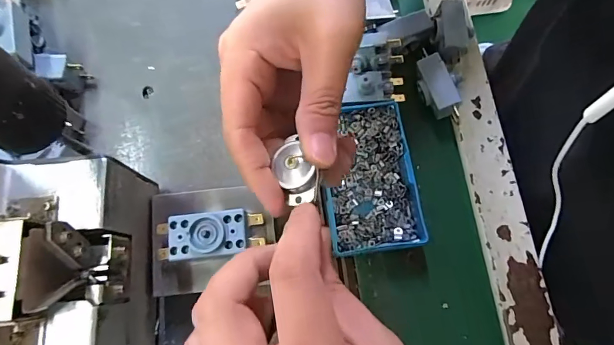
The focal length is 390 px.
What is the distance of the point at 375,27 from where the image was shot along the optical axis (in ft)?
1.071

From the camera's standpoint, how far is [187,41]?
0.320 meters

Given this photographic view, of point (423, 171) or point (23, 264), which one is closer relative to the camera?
point (23, 264)

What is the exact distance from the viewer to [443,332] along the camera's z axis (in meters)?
0.289

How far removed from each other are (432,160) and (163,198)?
213 mm

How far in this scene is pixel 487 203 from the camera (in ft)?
1.017

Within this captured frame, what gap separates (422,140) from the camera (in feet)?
1.073

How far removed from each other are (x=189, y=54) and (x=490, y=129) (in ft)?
0.847

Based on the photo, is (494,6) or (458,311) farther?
(494,6)

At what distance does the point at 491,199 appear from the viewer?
1.020 ft

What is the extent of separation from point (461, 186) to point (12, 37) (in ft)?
1.159

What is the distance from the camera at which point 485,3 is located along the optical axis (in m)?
1.089

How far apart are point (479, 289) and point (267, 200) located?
0.664 ft

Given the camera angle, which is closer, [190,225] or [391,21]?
[190,225]

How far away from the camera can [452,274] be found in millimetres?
302

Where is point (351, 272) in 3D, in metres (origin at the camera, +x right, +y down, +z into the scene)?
(0.035, 0.078, 0.303)

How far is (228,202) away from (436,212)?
0.168 m

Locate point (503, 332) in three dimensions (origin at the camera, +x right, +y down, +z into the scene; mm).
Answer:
(144, 117, 286)

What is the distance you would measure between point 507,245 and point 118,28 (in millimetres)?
357

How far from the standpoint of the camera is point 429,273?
303 mm

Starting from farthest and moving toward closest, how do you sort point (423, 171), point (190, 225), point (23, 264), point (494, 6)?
point (494, 6) > point (423, 171) > point (190, 225) > point (23, 264)

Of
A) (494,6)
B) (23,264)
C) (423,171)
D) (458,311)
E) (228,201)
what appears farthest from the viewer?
(494,6)

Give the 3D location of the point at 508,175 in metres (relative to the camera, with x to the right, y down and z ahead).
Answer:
(0.163, 0.002, 0.317)
